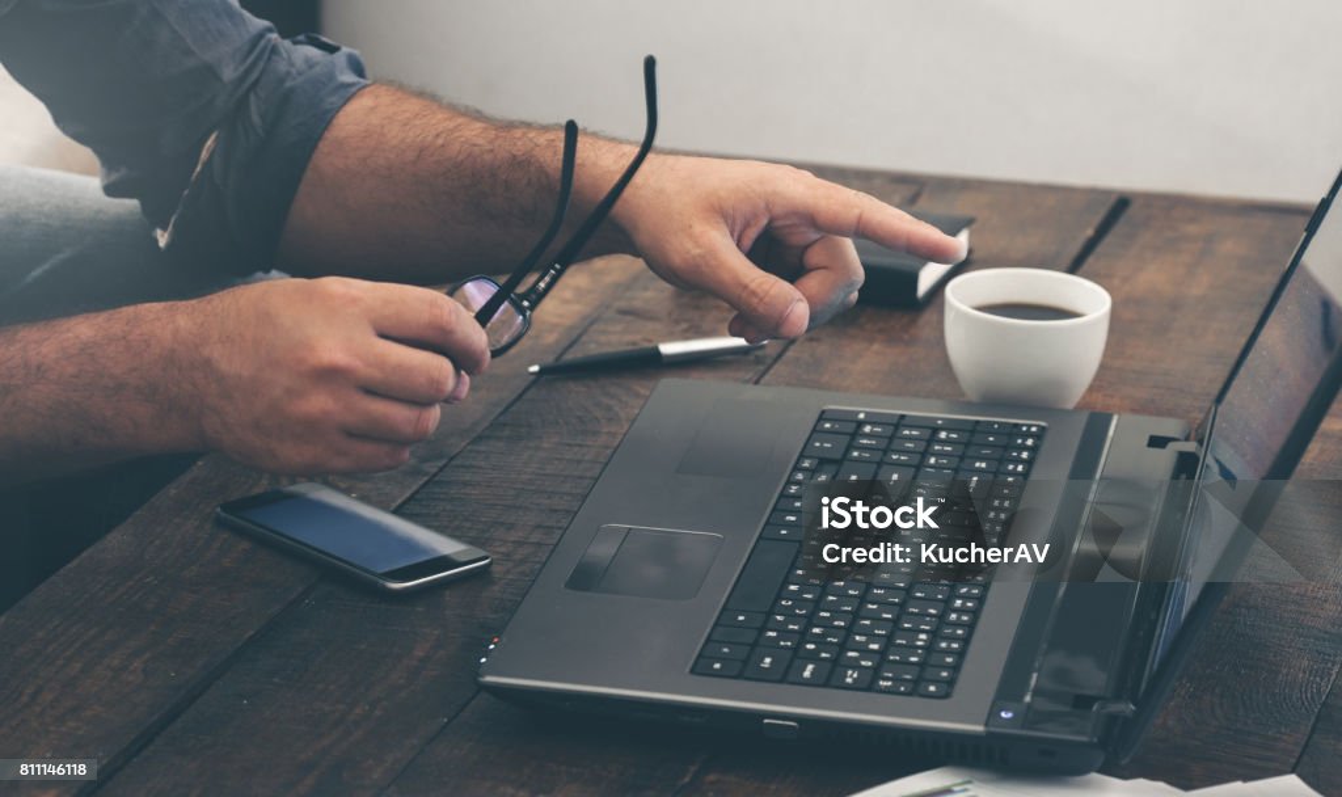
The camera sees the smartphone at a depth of 1.5 m.
